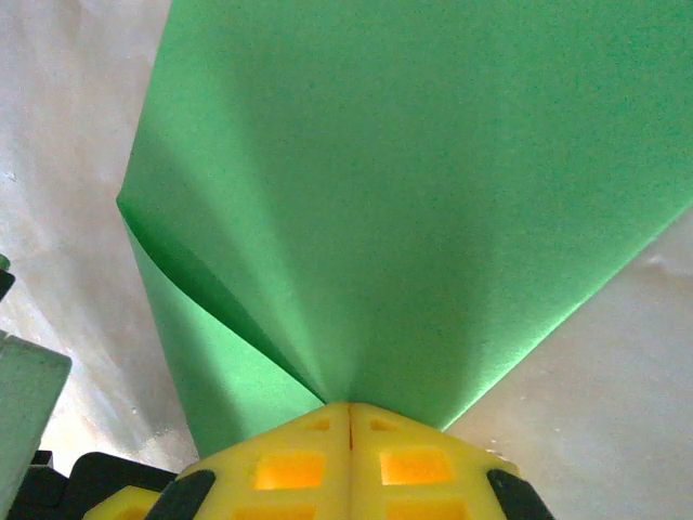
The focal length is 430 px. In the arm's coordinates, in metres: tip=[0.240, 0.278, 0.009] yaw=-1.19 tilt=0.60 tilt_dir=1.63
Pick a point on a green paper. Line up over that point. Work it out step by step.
Green paper: pixel (376, 194)
Going straight down, the gripper lands at: (351, 423)
Error right in the image ≈ 0.006 m
Error up in the image ≈ 0.050 m
Image right, in the arm's axes = (cos(yaw), sin(yaw)) = (cos(-1.19), sin(-1.19)) = (0.372, -0.928)
Image up, in the arm's axes = (-sin(yaw), cos(yaw)) = (0.928, 0.372)
Move = error right · image right + error up · image up = 0.006 · (0.372, -0.928) + 0.050 · (0.928, 0.372) = (0.049, 0.013) m
New position = tip + move = (0.240, 0.278) + (0.049, 0.013) = (0.289, 0.291) m
Distance to move = √(0.049² + 0.013²) = 0.051 m
Lined up before moving (within 0.02 m)? 0.051 ≥ 0.02, so no
